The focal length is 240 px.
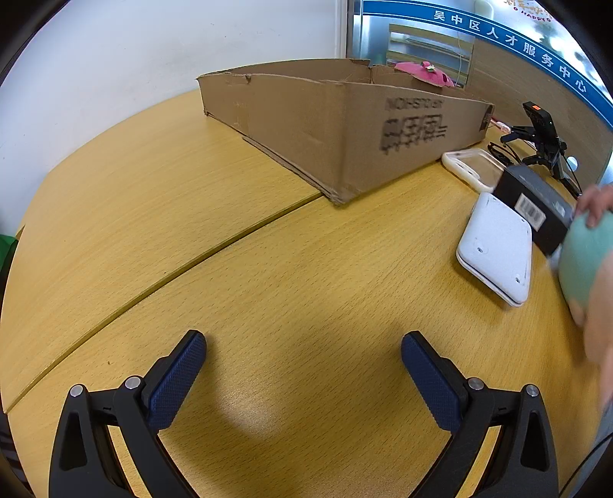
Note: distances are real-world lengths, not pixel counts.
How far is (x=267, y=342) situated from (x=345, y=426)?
0.187 ft

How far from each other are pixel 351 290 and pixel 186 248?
4.43 inches

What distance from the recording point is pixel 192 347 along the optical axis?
0.301 feet

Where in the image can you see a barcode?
(530, 212)

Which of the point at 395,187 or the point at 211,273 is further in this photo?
the point at 395,187

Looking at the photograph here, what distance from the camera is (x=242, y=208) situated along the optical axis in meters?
0.171

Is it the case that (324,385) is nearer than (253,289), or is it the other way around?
(324,385)

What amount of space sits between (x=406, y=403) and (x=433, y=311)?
5.7 cm

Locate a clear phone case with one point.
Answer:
(471,169)

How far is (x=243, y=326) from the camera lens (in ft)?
0.386

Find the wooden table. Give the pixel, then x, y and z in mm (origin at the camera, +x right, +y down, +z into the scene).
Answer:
(268, 268), at (-20, 3, 139)

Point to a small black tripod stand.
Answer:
(544, 134)

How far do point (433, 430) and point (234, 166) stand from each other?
25.6 centimetres

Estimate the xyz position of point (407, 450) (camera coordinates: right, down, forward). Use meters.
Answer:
(0.051, 0.090, 0.078)

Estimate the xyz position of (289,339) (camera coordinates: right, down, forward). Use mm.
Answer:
(-7, 38, 115)

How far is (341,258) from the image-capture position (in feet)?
0.471

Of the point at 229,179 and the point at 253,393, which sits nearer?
the point at 253,393

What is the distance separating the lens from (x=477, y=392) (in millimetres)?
55

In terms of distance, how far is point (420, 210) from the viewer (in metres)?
0.173

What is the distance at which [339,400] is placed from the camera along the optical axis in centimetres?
9.7

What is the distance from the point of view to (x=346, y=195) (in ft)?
0.542
